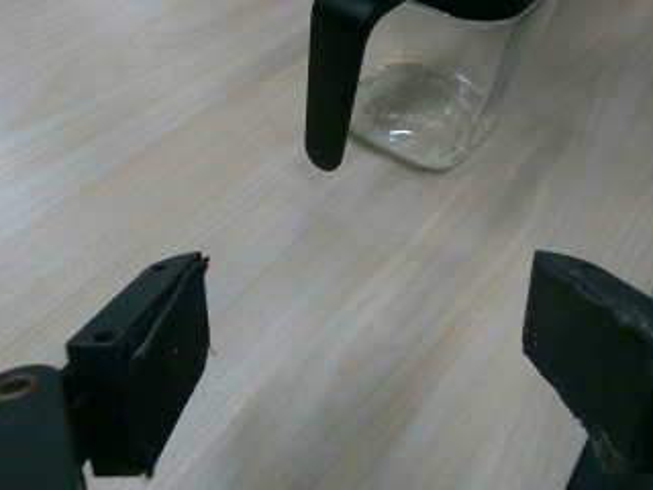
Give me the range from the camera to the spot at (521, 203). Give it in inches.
7.0 in
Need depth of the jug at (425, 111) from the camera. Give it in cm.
20.7 cm
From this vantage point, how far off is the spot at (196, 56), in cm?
22.7 cm
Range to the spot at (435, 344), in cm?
14.2 cm
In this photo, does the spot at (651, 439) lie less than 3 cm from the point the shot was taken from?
No
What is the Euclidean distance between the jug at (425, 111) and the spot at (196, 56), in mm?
120 mm
